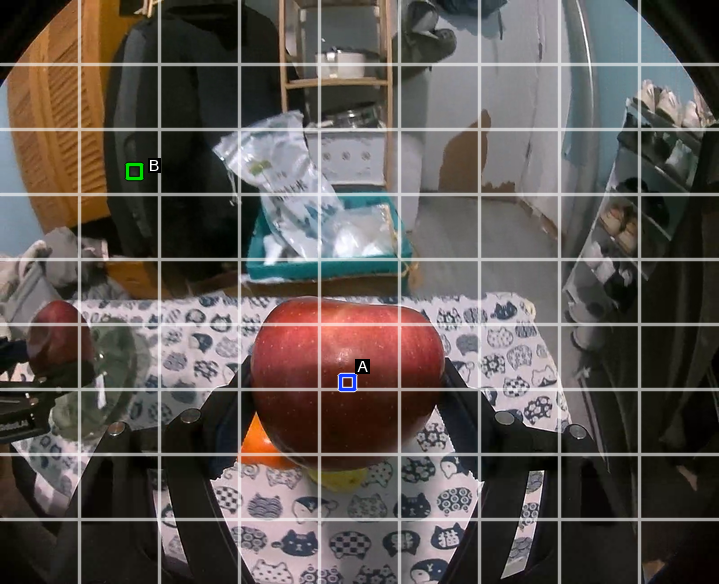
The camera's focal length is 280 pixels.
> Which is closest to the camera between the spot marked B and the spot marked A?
the spot marked A
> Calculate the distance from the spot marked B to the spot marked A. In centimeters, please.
74.1 cm
